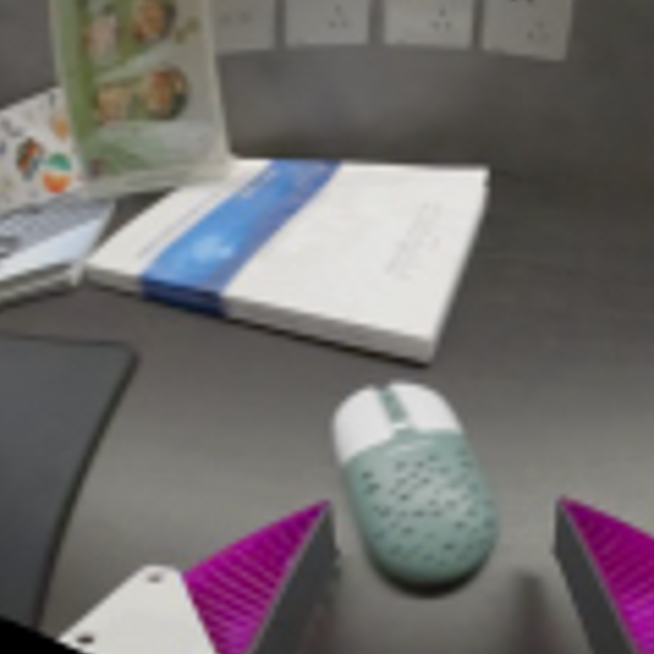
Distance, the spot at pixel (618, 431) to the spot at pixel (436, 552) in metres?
Roughly 0.137 m.
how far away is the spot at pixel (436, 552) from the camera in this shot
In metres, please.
Roughly 0.177 m from the viewpoint.
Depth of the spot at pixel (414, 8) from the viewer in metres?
Looks like 0.402 m.
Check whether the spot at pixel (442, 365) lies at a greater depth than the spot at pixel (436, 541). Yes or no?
yes
